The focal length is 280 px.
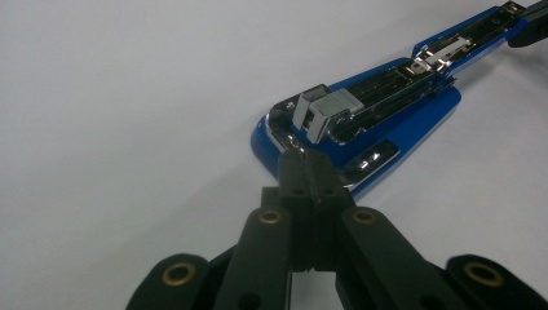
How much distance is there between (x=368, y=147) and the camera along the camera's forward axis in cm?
12.8

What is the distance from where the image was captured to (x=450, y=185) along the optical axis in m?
0.144

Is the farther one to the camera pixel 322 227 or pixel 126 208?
pixel 126 208

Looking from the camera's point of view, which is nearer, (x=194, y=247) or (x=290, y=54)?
(x=194, y=247)

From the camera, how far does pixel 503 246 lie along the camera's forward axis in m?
0.128

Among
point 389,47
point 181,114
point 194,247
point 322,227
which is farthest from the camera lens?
point 389,47

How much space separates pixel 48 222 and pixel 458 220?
0.172 meters

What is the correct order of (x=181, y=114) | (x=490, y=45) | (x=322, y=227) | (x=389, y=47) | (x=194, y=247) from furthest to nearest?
(x=389, y=47) → (x=490, y=45) → (x=181, y=114) → (x=194, y=247) → (x=322, y=227)

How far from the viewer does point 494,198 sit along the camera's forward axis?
0.471 feet

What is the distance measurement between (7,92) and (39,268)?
8.9 centimetres

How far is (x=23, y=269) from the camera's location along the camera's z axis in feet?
0.301

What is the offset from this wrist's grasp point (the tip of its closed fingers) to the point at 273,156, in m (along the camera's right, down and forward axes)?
(-0.010, -0.007, 0.013)

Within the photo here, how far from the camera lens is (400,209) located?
0.130m

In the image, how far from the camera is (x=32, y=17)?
0.533 ft

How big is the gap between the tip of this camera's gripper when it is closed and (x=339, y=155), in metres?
0.021

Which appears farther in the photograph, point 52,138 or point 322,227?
point 52,138

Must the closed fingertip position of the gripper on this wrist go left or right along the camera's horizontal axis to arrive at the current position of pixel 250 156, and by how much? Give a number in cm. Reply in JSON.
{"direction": "left", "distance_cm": 2.1}

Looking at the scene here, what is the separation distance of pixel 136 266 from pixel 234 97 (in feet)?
0.309

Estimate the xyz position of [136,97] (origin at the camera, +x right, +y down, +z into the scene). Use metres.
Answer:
(-0.070, -0.029, 0.142)

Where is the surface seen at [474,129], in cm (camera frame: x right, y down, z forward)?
(12.5, -1.6, 17.4)

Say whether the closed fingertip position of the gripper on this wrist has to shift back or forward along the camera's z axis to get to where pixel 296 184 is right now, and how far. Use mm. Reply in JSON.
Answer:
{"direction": "back", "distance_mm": 33}

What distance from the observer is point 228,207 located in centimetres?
11.7

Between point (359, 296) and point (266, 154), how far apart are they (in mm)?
76

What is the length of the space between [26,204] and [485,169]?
0.709 ft

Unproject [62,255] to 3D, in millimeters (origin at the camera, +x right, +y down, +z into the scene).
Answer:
(-73, 34, 96)

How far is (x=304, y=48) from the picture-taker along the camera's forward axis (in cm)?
19.3

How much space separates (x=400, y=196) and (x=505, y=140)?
9.7 centimetres
